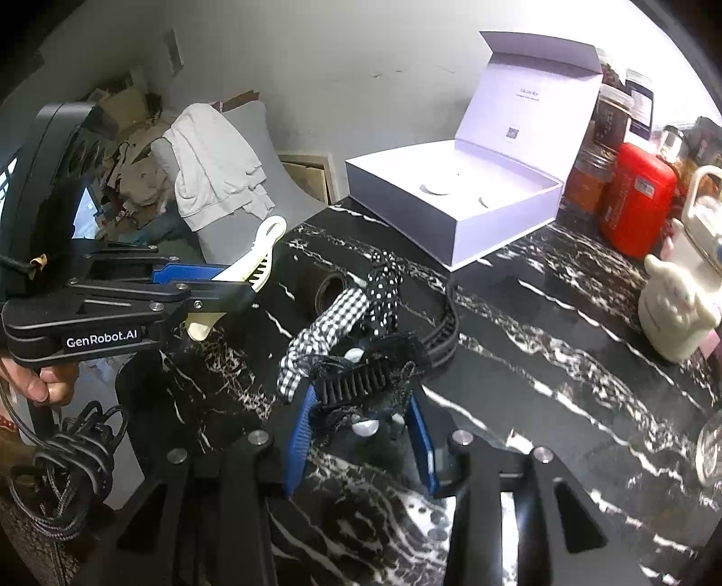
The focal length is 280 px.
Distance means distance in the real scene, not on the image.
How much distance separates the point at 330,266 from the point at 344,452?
189mm

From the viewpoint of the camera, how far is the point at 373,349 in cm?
12.4

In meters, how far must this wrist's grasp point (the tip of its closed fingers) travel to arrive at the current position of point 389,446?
0.065

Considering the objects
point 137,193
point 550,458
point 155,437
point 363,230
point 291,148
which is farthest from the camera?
point 137,193

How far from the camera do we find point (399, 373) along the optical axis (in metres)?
0.115

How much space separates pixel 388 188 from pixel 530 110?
29.0 centimetres

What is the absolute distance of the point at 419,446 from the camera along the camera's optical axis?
0.083 m

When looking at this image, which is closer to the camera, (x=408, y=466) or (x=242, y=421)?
(x=408, y=466)

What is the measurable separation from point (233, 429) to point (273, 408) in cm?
3.6

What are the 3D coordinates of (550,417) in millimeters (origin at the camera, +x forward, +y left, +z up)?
(155, -139, -76)

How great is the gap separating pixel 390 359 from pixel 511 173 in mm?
398

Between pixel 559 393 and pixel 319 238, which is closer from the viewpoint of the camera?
pixel 559 393

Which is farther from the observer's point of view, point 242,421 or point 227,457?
point 242,421

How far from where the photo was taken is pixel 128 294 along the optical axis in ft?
0.312

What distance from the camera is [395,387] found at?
0.111 meters

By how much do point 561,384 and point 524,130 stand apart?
0.374m

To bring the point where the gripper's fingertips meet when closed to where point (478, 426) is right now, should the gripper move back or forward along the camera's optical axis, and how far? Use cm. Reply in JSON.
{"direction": "forward", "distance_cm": 3.4}

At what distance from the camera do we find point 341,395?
0.370 ft

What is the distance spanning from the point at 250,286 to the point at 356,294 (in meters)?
0.083

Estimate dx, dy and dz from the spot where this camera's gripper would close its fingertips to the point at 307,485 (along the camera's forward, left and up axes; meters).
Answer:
(0.022, 0.034, -0.076)

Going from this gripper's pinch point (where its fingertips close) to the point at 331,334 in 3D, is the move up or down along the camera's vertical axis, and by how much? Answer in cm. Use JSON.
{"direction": "up", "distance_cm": 2.1}

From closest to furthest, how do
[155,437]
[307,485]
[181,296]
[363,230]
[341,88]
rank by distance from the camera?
1. [181,296]
2. [307,485]
3. [155,437]
4. [363,230]
5. [341,88]

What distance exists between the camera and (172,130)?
1.950 feet

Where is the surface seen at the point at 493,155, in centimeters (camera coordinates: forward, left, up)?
(35.8, -21.8, 25.3)

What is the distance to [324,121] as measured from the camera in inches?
30.57

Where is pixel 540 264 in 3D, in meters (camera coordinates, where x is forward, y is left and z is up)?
(0.259, -0.204, 0.053)

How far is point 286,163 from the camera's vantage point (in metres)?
1.022
